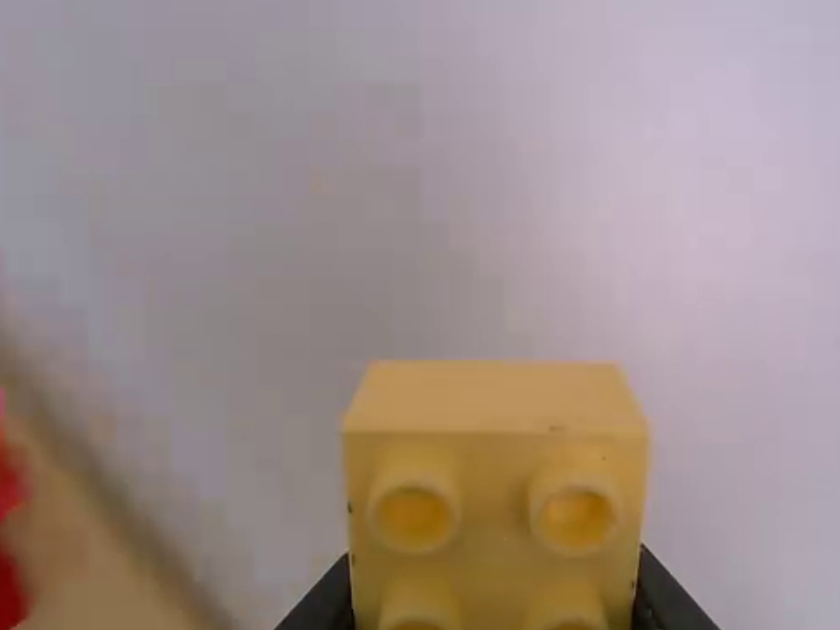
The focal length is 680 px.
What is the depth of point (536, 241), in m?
0.15
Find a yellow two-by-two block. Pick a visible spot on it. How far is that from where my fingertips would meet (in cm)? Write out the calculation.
Where the fingertips would meet: pixel (494, 584), depth ≈ 9.5 cm
Yellow two-by-two block: pixel (497, 471), depth ≈ 7.1 cm
Forward = object depth - fingertip depth = 7.1 - 9.5 = -2.4 cm
Right of the fingertips ≈ 0.0 cm
Down from the fingertips ≈ -2.1 cm
Total distance = √(forward² + right² + down²) = √((-2.4)² + 0.0² + (-2.1)²) = 3.2 cm
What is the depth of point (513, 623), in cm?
7.6
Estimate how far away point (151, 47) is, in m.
0.14
